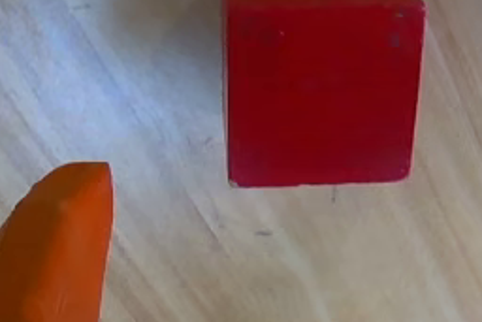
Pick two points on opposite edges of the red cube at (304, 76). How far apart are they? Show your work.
True span ≈ 4.0 cm
Edge pixels: (226, 76), (420, 76)
Span in the image = 420 − 226 = 194 px
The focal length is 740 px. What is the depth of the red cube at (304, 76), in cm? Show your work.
Distance from the camera = focal length × true span / span in the image = 740 × 4.0 / 194 = 15.3 cm
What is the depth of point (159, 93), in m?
0.191
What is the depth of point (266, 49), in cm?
14.7
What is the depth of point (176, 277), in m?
0.216
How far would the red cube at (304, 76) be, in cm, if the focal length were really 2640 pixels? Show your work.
Distance from the camera = focal length × true span / span in the image = 2640 × 4.0 / 194 = 54.4 cm
